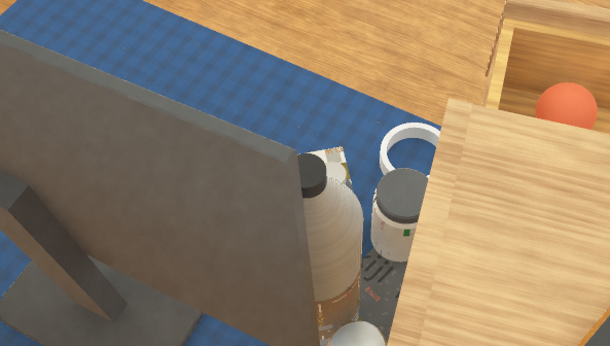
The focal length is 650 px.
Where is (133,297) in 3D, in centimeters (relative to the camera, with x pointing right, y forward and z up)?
(-19.7, 75.6, -14.3)

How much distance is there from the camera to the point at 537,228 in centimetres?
33.2

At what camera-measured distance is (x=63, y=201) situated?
518mm

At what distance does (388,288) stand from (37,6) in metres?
0.703

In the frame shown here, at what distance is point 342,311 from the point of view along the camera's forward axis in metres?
0.632

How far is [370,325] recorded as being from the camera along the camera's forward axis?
24.67 inches

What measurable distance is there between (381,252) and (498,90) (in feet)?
1.231

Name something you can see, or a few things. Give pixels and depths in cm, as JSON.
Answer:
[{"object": "monitor", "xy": [108, 199], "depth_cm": 45.4}, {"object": "jar", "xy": [397, 212], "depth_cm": 67.6}, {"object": "ball", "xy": [568, 105], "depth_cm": 44.0}]

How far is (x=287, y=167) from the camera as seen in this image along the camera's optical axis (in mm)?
284

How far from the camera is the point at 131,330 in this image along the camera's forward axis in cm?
73.5

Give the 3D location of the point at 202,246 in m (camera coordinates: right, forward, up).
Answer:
(-0.069, 0.440, -0.050)

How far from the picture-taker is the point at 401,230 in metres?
0.690

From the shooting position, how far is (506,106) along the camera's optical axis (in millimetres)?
492
